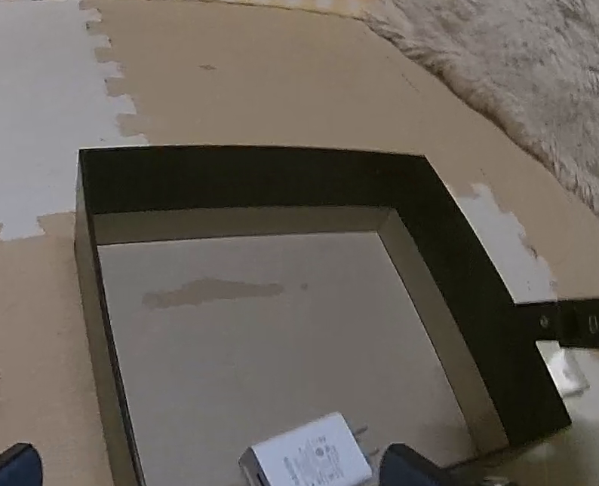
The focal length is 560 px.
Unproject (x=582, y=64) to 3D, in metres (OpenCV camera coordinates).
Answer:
(0.280, -0.180, 0.482)

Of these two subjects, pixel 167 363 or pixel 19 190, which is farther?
pixel 19 190

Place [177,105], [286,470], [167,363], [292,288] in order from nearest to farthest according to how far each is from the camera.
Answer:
[286,470], [167,363], [292,288], [177,105]

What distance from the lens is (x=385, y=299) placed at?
0.334m

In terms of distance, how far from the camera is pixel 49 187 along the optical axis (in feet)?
1.028

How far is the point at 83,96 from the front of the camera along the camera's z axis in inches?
14.98

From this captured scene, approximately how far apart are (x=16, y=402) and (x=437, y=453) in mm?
213

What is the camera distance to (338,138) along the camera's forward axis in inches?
17.48

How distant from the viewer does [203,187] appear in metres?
0.293

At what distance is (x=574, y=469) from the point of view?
0.310 meters

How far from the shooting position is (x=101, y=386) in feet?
0.710

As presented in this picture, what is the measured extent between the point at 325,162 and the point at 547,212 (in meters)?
0.285

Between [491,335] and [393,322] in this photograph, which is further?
[393,322]

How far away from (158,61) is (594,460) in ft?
1.453

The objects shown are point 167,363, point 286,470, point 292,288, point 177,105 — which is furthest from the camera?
point 177,105

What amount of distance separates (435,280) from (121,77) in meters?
0.274

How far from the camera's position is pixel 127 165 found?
0.861 ft

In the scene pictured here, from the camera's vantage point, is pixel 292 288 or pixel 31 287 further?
pixel 292 288

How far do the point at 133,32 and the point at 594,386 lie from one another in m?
0.470

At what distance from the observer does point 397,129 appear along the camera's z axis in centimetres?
48.5

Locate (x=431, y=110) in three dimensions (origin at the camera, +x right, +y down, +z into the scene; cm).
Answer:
(13.2, -13.2, 53.6)

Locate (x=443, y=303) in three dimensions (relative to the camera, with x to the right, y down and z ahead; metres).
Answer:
(0.085, 0.033, 0.322)

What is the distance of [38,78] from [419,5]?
0.409 metres
